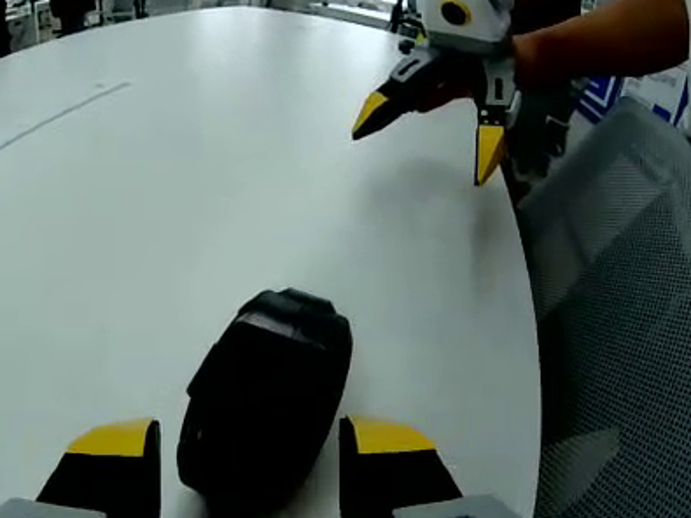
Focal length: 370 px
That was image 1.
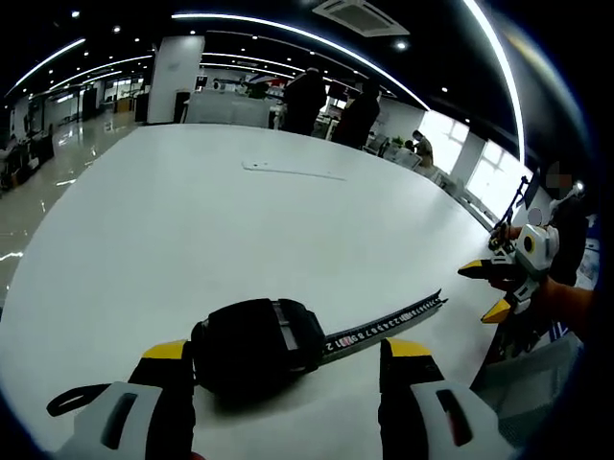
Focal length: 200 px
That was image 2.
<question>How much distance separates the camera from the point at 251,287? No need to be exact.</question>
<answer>210 millimetres</answer>
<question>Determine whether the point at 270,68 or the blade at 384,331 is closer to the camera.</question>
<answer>the blade at 384,331</answer>
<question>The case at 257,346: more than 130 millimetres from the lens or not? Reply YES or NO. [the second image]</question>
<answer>NO</answer>
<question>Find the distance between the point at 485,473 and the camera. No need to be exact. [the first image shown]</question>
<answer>176 millimetres</answer>
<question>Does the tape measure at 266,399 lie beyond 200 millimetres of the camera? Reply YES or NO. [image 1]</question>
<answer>NO</answer>
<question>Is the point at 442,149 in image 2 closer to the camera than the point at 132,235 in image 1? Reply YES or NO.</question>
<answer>NO</answer>
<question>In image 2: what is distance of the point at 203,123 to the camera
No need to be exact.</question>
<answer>833 millimetres</answer>
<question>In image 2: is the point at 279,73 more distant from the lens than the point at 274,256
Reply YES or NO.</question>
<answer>YES</answer>
